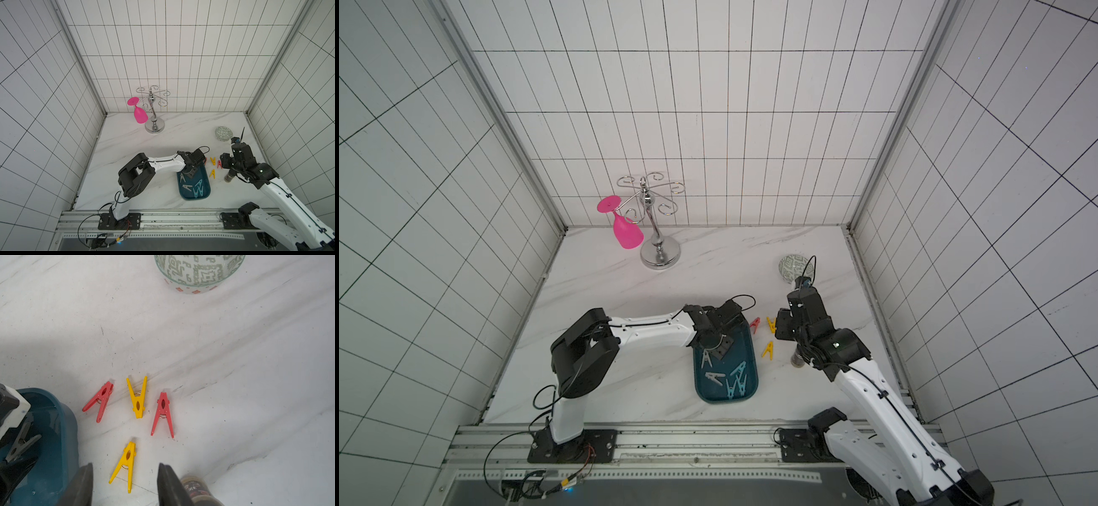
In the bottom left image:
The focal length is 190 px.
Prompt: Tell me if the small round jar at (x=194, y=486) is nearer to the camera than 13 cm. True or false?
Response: False.

